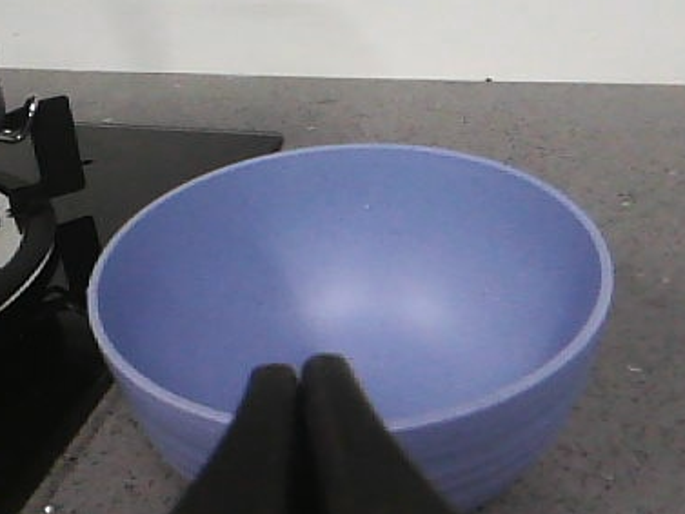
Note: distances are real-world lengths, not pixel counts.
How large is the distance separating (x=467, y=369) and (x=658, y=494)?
0.221ft

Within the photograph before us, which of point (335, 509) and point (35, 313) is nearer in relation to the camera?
point (335, 509)

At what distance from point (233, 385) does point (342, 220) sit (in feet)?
0.237

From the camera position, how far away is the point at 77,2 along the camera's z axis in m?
0.599

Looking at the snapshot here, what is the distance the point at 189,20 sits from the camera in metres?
0.590

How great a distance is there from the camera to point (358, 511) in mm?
80

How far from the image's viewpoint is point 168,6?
587 mm

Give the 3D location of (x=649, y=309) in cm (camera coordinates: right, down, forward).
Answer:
(11.7, 2.0, 35.1)

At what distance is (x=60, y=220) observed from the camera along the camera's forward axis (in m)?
0.430

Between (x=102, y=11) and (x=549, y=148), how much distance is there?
32.3 centimetres

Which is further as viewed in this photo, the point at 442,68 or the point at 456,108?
the point at 442,68

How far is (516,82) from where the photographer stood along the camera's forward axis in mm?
548

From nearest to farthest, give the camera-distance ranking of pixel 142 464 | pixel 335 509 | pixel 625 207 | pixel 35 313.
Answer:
pixel 335 509
pixel 142 464
pixel 35 313
pixel 625 207

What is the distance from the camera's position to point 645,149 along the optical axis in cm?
46.2

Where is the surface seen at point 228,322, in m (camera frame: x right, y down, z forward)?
(-0.040, 0.023, 0.314)

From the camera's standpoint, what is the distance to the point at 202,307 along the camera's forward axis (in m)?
0.307

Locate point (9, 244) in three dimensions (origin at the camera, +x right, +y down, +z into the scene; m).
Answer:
(-0.149, -0.006, 0.396)

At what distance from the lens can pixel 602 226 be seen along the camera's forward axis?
405 mm

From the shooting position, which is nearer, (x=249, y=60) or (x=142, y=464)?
(x=142, y=464)

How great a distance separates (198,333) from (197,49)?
0.346 meters

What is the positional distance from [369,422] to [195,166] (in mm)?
389

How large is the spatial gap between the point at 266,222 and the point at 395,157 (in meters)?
0.052

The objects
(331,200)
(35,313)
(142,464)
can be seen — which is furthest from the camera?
(35,313)
